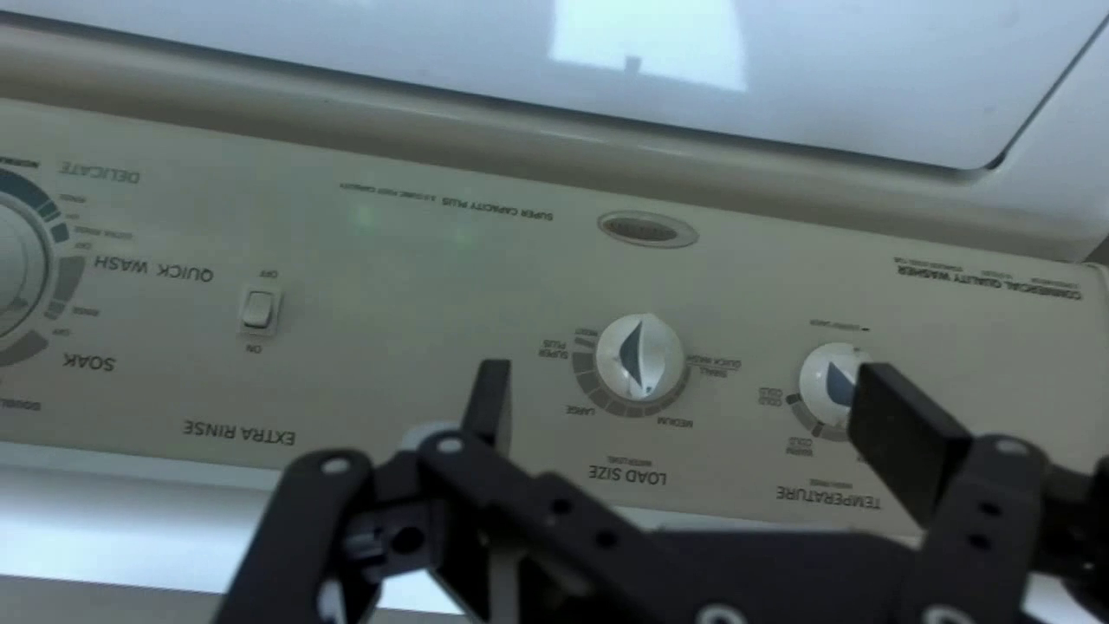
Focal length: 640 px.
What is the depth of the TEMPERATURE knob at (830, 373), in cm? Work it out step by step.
True span ≈ 3.8 cm
Edges: (815, 421), (840, 342)
Span in the image = √((840 - 815)² + (421 - 342)²) = 83 px
Depth = focal length × true span / span in the image = 640 × 3.8 / 83 = 29.3 cm
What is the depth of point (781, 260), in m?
0.31
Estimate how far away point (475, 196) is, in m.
0.30
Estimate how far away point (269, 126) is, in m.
0.31
